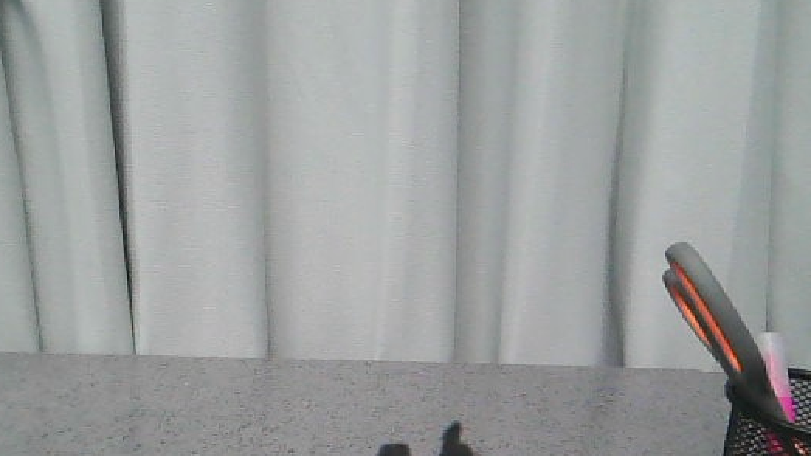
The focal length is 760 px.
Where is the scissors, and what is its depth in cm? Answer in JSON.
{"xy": [693, 287], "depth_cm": 35.8}
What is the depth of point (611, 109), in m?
0.622
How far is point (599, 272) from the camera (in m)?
0.662
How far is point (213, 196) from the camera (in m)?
0.598
